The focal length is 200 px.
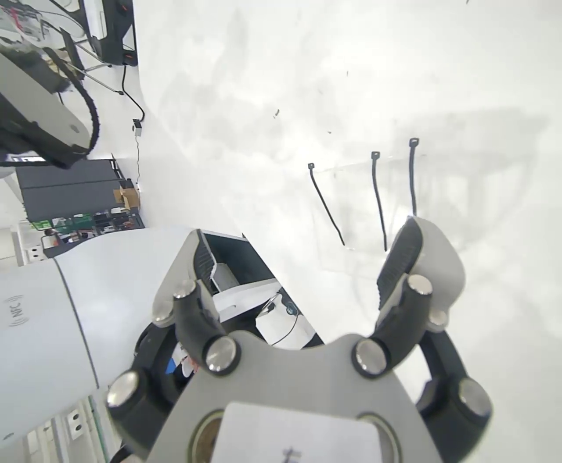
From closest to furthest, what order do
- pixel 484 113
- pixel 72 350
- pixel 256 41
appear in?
1. pixel 484 113
2. pixel 256 41
3. pixel 72 350

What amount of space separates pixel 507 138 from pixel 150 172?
3.805m

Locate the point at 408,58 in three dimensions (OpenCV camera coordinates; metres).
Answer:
(0.078, -0.110, 0.137)

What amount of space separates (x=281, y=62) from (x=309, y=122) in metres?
0.070

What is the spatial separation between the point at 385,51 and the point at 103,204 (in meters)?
5.187

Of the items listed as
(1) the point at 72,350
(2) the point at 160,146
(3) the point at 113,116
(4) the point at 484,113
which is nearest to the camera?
(4) the point at 484,113

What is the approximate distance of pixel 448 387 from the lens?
2.36 inches

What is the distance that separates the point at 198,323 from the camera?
6.6 cm

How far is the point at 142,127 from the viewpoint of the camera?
105.23 inches

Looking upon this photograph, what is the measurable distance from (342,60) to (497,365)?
27.2 cm

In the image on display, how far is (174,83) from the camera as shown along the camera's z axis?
14.49 inches

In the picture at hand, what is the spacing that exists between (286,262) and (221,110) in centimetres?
24.7

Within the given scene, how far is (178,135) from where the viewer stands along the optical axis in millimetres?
421

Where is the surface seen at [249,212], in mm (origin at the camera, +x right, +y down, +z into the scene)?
(-78, -6, 316)

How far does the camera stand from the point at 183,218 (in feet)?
8.613

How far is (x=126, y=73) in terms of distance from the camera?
8.009 feet

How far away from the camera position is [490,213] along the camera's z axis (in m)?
0.130

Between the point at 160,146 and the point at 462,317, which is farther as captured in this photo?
the point at 160,146

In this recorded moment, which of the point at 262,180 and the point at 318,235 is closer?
the point at 318,235

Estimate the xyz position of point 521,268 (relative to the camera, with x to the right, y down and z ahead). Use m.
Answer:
(0.145, 0.033, 0.127)

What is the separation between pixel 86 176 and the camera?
3564 millimetres

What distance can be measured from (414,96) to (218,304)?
0.445 metres
